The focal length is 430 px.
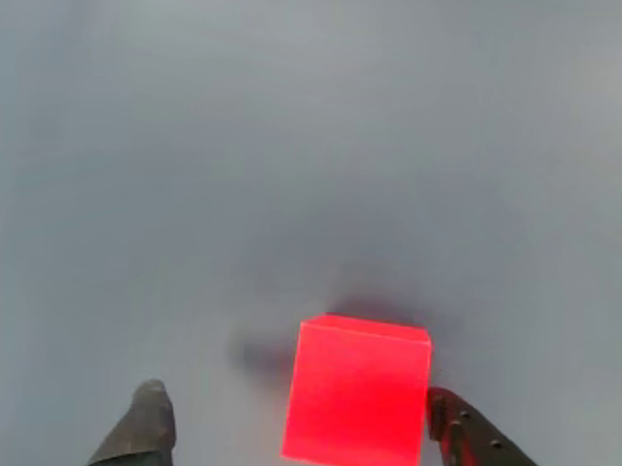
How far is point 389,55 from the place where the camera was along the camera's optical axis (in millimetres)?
155

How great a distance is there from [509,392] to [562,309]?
0.03 m

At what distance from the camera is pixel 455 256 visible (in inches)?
5.71

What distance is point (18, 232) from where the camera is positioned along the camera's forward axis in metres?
0.17

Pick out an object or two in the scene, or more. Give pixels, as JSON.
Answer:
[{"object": "red cube", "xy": [357, 399]}]

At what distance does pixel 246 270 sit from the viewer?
0.506ft

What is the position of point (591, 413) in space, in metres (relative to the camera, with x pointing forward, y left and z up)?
(0.134, -0.090, -0.059)

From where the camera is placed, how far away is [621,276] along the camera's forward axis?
0.449 feet

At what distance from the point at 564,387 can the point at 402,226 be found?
7.4 cm

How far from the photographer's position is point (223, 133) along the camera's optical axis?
0.16 metres

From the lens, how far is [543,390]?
0.14 m

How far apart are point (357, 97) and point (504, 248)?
7.4cm

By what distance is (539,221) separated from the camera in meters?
0.14

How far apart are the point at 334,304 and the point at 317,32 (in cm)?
9.9

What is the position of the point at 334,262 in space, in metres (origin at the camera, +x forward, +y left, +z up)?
(0.150, -0.009, -0.010)
